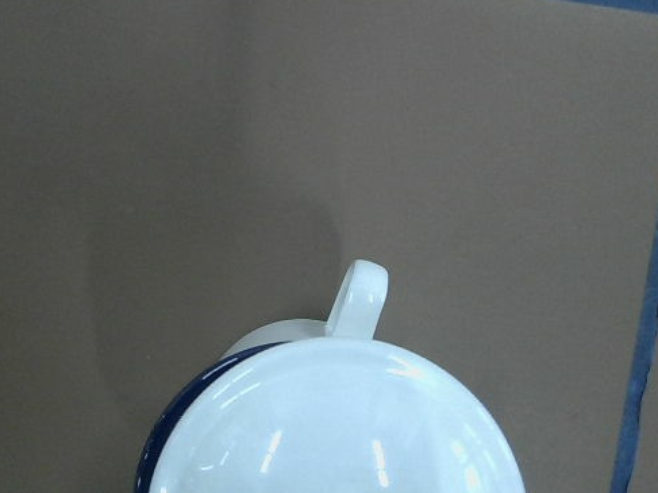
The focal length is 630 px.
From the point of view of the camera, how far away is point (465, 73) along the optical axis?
0.29 meters

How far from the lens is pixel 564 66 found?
29.7 centimetres

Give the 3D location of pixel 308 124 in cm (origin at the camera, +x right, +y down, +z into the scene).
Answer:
(-0.9, -5.7, 29.1)

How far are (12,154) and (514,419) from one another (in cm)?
26.6

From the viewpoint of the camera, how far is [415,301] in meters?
0.30

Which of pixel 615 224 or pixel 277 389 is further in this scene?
pixel 615 224

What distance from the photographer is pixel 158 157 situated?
288mm

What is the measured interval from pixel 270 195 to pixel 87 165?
0.284 feet

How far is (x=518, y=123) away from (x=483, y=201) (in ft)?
0.13

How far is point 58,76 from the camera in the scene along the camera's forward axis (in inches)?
11.19

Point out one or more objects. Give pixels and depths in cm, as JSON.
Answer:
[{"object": "white lid", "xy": [334, 447], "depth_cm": 17.2}]

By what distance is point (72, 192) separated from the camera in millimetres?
286

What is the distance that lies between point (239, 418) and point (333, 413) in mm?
26

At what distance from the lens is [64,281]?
287 millimetres

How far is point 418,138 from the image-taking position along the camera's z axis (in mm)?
295

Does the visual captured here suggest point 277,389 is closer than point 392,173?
Yes

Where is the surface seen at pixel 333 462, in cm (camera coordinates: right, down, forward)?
(0.1, 5.9, 17.1)
